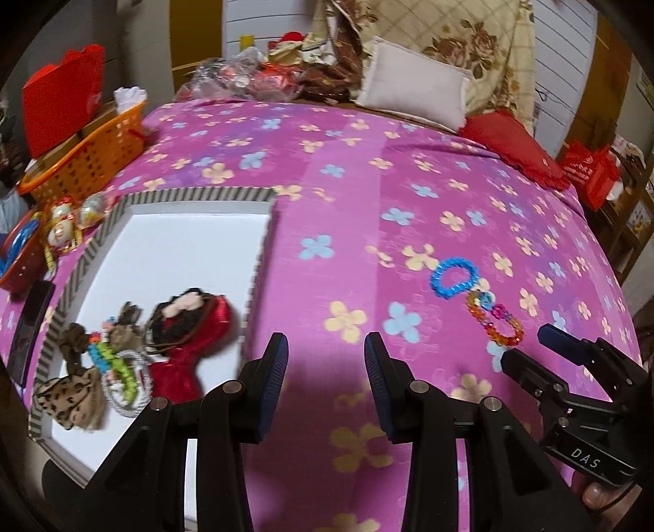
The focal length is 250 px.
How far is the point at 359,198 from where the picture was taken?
0.33m

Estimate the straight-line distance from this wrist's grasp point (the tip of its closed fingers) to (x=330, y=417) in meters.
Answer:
0.08

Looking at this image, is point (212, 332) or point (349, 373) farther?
point (349, 373)

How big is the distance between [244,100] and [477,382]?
0.87m

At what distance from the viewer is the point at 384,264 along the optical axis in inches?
10.22

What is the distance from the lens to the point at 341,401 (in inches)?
6.86

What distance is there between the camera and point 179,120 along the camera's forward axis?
0.48 m

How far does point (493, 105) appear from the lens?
0.68m

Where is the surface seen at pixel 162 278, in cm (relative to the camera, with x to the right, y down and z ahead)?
(-17.1, 0.3, 22.1)

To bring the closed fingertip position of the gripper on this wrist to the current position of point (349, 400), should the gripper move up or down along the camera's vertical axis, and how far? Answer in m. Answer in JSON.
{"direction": "down", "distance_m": 0.061}

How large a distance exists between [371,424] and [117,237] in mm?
362

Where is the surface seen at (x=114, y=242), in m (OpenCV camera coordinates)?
(-0.279, -0.042, 0.240)

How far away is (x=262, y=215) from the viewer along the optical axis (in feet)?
0.92

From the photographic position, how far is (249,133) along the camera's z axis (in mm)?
443

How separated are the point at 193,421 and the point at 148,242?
265 mm

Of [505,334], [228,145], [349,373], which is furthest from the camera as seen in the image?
[228,145]

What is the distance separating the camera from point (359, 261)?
0.26 m

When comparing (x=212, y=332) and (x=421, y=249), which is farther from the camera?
(x=421, y=249)

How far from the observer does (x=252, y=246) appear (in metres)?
0.26

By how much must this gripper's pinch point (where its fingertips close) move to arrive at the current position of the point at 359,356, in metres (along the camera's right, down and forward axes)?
(0.026, 0.032, 0.068)

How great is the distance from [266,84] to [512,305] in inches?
35.79

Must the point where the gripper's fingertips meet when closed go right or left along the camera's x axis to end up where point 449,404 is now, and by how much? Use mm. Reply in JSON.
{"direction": "right", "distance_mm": 39}

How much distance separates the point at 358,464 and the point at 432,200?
0.35m

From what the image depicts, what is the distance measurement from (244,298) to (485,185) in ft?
1.60

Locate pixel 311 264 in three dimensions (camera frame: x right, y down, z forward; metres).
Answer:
(-0.016, -0.010, 0.250)

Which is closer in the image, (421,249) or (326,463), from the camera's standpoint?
(326,463)

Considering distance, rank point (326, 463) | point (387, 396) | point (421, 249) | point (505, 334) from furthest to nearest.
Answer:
point (421, 249) → point (505, 334) → point (326, 463) → point (387, 396)
